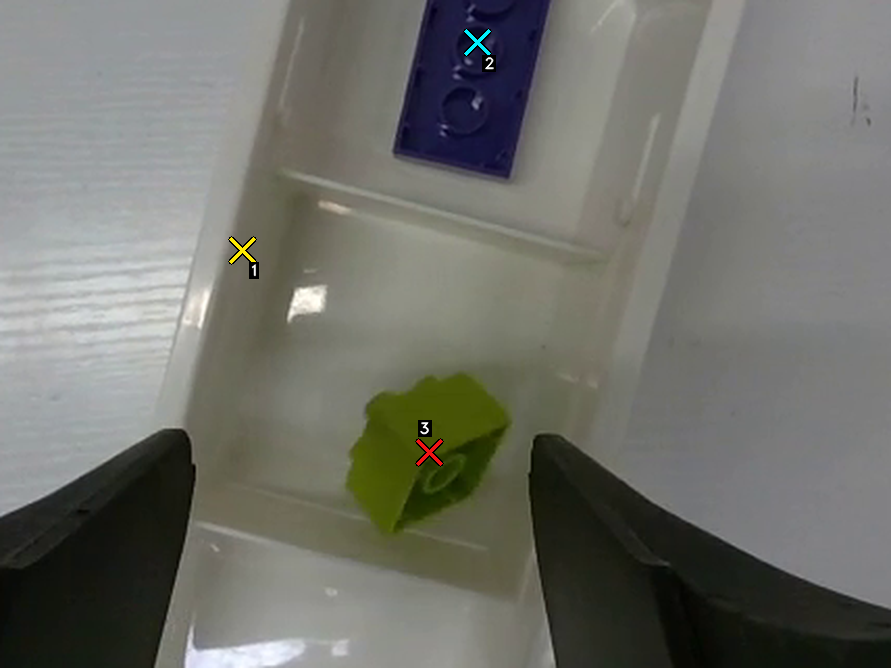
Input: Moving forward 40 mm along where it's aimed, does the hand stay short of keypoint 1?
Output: yep
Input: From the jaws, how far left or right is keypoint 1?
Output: left: 28 mm
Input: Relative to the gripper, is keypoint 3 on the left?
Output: nope
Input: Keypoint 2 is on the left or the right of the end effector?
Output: right
